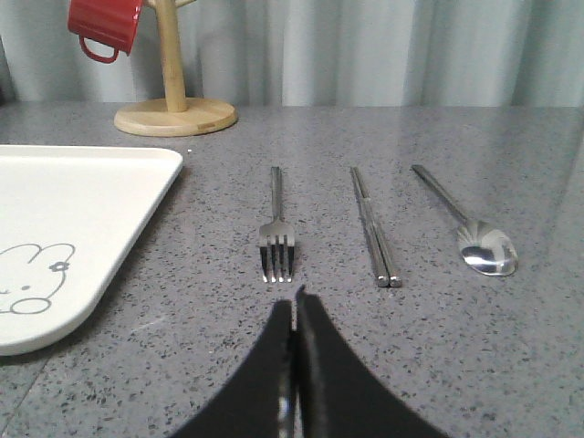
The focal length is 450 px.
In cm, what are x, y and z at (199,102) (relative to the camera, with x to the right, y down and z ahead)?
(-12.1, -14.3, 60.8)

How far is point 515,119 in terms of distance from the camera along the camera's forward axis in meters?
0.598

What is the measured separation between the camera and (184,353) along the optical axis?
219mm

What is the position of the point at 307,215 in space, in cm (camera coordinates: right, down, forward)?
(1.4, 0.6, 35.0)

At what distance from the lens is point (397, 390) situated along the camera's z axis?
20.1cm

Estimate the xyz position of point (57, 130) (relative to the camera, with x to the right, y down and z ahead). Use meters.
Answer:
(-0.274, -0.093, 0.536)

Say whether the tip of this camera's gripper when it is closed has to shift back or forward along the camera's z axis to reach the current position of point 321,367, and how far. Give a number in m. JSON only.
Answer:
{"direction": "back", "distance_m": 0.036}

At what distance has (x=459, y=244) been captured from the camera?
0.309m

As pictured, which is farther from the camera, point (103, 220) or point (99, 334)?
point (103, 220)

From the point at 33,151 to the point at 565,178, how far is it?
0.512m

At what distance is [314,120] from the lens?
58.9 centimetres

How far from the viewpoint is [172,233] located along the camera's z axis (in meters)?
0.324

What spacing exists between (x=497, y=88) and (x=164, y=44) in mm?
457

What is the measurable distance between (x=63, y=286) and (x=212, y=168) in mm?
201

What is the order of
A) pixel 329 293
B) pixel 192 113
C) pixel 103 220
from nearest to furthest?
pixel 329 293, pixel 103 220, pixel 192 113

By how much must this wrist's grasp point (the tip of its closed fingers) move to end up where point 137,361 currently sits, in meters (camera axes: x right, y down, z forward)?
(-0.075, 0.041, 0.098)

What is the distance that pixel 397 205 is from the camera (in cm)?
36.7

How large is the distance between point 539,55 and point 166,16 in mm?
502

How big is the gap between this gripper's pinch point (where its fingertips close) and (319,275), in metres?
0.163

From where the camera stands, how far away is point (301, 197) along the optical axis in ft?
1.246

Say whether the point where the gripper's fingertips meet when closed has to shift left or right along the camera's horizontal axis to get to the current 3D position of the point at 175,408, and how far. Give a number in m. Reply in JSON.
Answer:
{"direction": "left", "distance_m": 0.051}

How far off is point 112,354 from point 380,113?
496 millimetres

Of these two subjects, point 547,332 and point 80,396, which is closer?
point 80,396

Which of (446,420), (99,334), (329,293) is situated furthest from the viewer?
(329,293)

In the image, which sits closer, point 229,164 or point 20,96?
point 229,164

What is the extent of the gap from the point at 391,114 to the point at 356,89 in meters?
0.069

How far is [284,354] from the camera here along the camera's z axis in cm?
8.5
